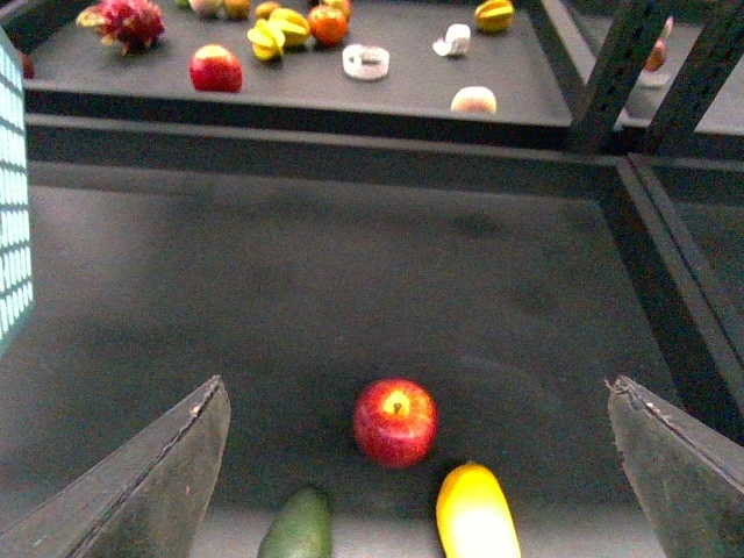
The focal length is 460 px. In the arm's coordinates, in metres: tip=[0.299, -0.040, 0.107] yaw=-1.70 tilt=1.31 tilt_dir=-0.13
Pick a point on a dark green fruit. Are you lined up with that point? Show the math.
Dark green fruit: pixel (298, 534)
Spot straight below the gripper: below the picture
Offset right in the picture ≈ -0.056 m
Offset up in the picture ≈ 0.060 m
Picture right, in the arm's axes = (cos(yaw), sin(yaw)) = (cos(-1.70), sin(-1.70)) = (-0.129, -0.992)
Picture up, in the arm's axes = (-sin(yaw), cos(yaw)) = (0.992, -0.129)
Move = offset right × picture right + offset up × picture up = -0.056 × (-0.129, -0.992) + 0.060 × (0.992, -0.129) = (0.067, 0.048) m
Target = tip + move = (0.299, -0.040) + (0.067, 0.048) = (0.366, 0.008) m
Length of the move = √(0.067² + 0.048²) = 0.082 m
Lined up (within 0.02 m)? 0.082 ≥ 0.02, so no
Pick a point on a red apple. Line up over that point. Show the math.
Red apple: pixel (396, 417)
Spot straight below the gripper: below the picture
Offset right in the picture ≈ 0.022 m
Offset up in the picture ≈ 0.156 m
Picture right, in the arm's axes = (cos(yaw), sin(yaw)) = (cos(-1.70), sin(-1.70)) = (-0.129, -0.992)
Picture up, in the arm's axes = (-sin(yaw), cos(yaw)) = (0.992, -0.129)
Move = offset right × picture right + offset up × picture up = 0.022 × (-0.129, -0.992) + 0.156 × (0.992, -0.129) = (0.152, -0.042) m
Target = tip + move = (0.299, -0.040) + (0.152, -0.042) = (0.451, -0.082) m
Length of the move = √(0.152² + (-0.042)²) = 0.158 m
Lined up to begin with (within 0.02 m)? 0.158 ≥ 0.02, so no
